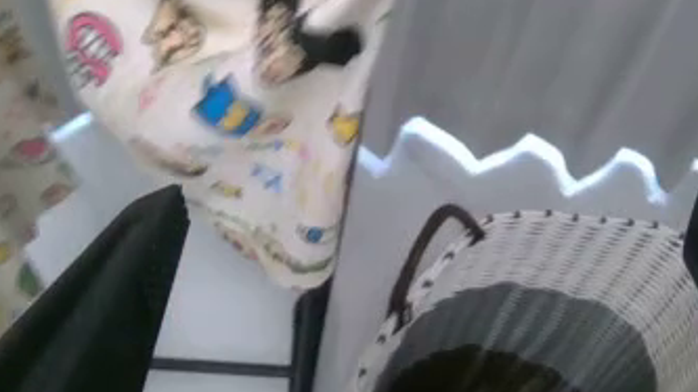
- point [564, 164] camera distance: 137.7 centimetres
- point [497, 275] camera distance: 80.3 centimetres
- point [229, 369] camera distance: 101.3 centimetres
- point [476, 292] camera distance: 82.0 centimetres
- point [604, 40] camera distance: 117.3 centimetres
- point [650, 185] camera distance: 138.0 centimetres
